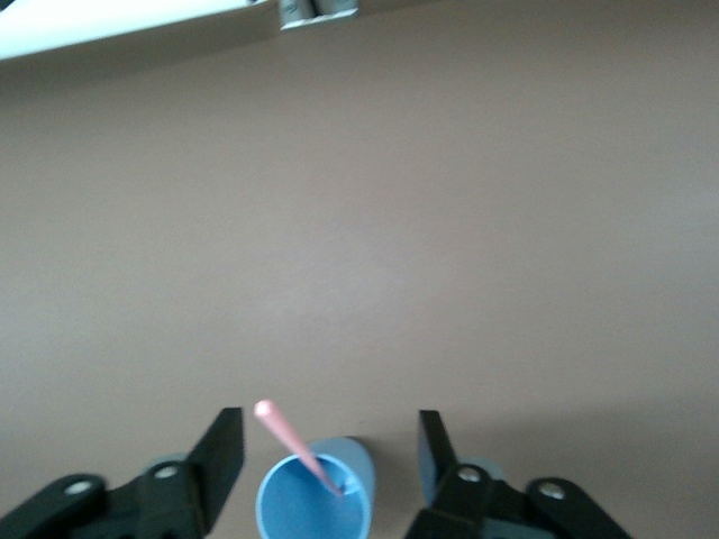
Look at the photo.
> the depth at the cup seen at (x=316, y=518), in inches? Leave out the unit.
13.1
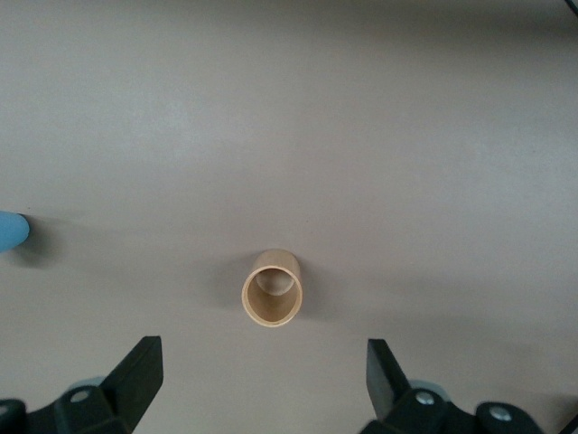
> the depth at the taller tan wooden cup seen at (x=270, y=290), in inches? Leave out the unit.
22.6
